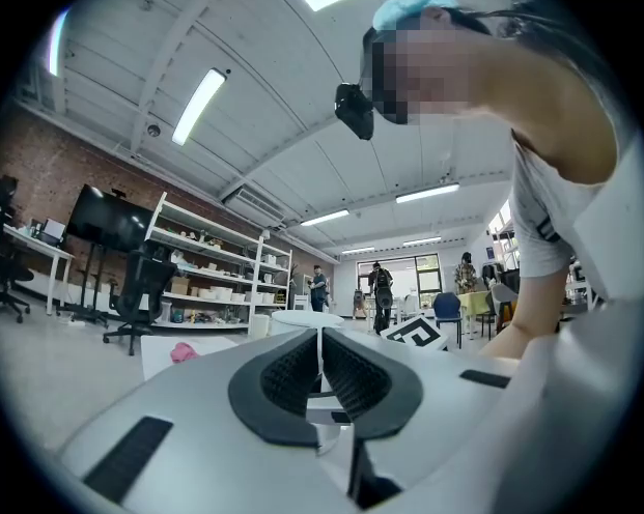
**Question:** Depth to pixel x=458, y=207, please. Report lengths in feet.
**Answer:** 10.9

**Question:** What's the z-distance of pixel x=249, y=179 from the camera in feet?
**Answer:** 8.8

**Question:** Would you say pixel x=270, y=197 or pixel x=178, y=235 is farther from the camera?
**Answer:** pixel x=270, y=197

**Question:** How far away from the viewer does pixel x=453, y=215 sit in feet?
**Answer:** 12.1

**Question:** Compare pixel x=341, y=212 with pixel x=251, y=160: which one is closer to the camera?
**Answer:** pixel x=251, y=160

